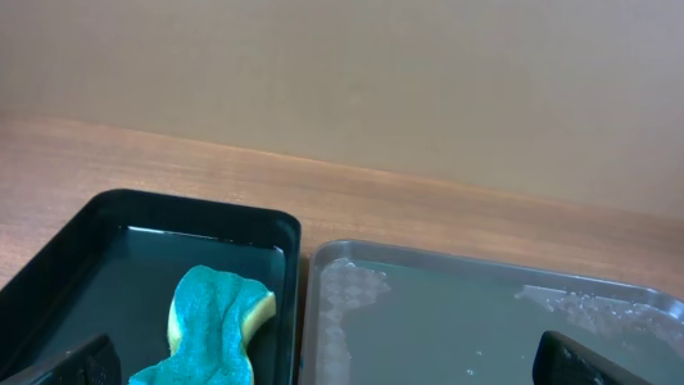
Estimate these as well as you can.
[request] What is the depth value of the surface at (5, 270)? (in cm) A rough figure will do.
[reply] About 32 cm.
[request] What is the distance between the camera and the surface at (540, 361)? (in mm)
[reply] The camera is 93 mm from the surface at (540, 361).
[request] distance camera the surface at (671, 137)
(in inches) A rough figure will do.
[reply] 24 in.
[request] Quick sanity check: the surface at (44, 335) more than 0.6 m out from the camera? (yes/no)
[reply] no
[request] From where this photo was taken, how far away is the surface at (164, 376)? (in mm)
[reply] Around 228 mm.
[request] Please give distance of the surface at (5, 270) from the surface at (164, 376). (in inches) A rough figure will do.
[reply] Straight line: 8 in.
